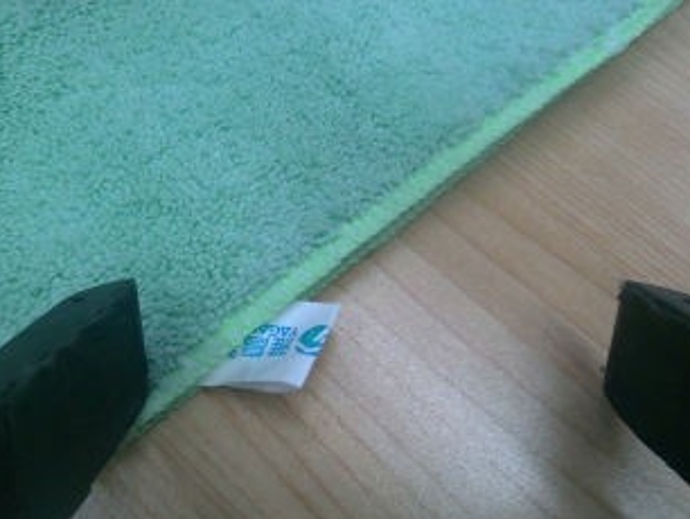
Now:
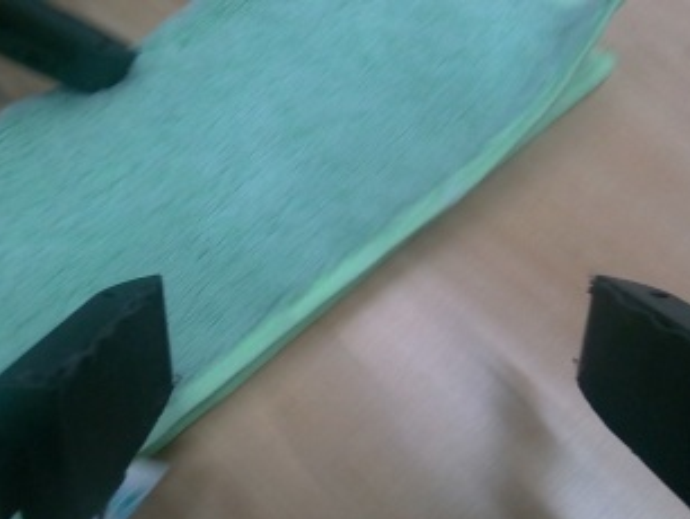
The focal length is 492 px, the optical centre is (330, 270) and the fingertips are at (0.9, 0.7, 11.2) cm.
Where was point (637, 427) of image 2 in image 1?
[673, 442]
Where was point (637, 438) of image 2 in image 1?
[673, 453]
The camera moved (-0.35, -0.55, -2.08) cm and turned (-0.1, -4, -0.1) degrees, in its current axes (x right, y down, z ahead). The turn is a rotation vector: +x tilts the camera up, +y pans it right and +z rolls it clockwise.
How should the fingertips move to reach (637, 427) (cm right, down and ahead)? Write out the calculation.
Same point in image 1: (673, 442)
Lens distortion: small
Without the rotation = (673, 442) rotated by (0.1, 4, 0.1) degrees = (726, 451)
Shift in x = 726 − 637 = 89 px
Pixels from centre = 726 − 330 = 396 px
Depth = (focal length × move right − pixels from centre × move ahead) / shift = (492 × (-0.35) − 396 × (-2.08)) / 89 = (-172.2 − (-823.68)) / 89 = 651.48 / 89 = 7.3 cm
Right of the camera = (x − centre x) × depth / focal length = (637 − 330) × 7.3 / 492 = 4.6 cm
Down from the camera = (y − centre y) × depth / focal length = (427 − 270) × 7.3 / 492 = 2.3 cm
Offset = (right, down, depth) − fingertips = (4.6, 2.3, 7.3) − (0.9, 0.7, 11.2) = (3.7, 1.6, -3.9) cm
Would the fingertips close on that exact spot? maybe
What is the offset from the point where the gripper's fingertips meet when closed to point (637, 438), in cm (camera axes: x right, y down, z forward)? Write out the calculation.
Same point in image 1: (673, 453)
Lens distortion: small
Without the rotation = (673, 453) rotated by (0.1, 4, 0.1) degrees = (726, 462)
Shift in x = 726 − 637 = 89 px
Pixels from centre = 726 − 330 = 396 px
Depth = (focal length × move right − pixels from centre × move ahead) / shift = (492 × (-0.35) − 396 × (-2.08)) / 89 = (-172.2 − (-823.68)) / 89 = 651.48 / 89 = 7.3 cm
Right of the camera = (x − centre x) × depth / focal length = (637 − 330) × 7.3 / 492 = 4.6 cm
Down from the camera = (y − centre y) × depth / focal length = (438 − 270) × 7.3 / 492 = 2.5 cm
Offset = (right, down, depth) − fingertips = (4.6, 2.5, 7.3) − (0.9, 0.7, 11.2) = (3.7, 1.8, -3.9) cm
Would the fingertips close on that exact spot? maybe
